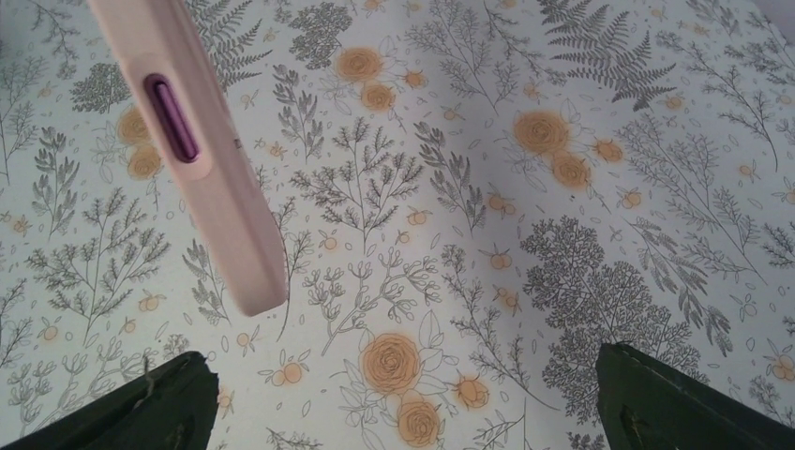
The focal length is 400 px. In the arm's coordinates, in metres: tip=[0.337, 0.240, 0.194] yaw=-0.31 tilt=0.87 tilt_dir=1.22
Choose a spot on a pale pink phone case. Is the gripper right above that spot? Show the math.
Pale pink phone case: pixel (147, 27)
Going straight down, the gripper lands at: (398, 395)
Gap right in the image ≈ -0.055 m
Gap up in the image ≈ 0.062 m
Image right, in the arm's axes = (cos(yaw), sin(yaw)) = (cos(-0.31), sin(-0.31)) = (0.952, -0.305)
Image up, in the arm's axes = (-sin(yaw), cos(yaw)) = (0.305, 0.952)
Move = gap right × image right + gap up × image up = -0.055 × (0.952, -0.305) + 0.062 × (0.305, 0.952) = (-0.033, 0.076) m
Goal = tip + move = (0.337, 0.240) + (-0.033, 0.076) = (0.304, 0.316) m
Distance to move = √((-0.033)² + 0.076²) = 0.083 m
Lined up (within 0.02 m)? 0.083 ≥ 0.02, so no
